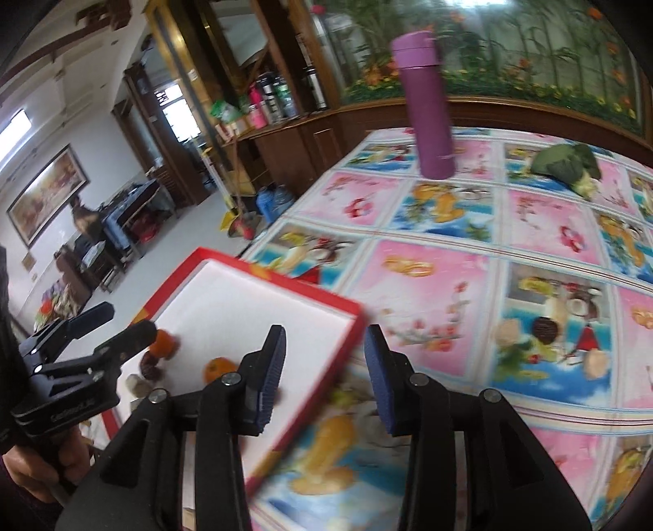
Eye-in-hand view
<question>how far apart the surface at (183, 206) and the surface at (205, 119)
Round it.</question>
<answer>2.2 metres</answer>
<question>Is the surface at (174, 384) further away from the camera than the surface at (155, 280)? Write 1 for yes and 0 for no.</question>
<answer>0</answer>
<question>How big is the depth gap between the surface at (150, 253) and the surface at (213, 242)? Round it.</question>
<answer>0.5 metres</answer>
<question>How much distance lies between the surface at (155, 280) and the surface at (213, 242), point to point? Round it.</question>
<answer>0.8 metres</answer>
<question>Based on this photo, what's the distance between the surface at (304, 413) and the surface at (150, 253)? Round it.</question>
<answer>3.4 metres</answer>
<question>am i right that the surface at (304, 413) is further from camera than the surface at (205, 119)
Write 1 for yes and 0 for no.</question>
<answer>0</answer>
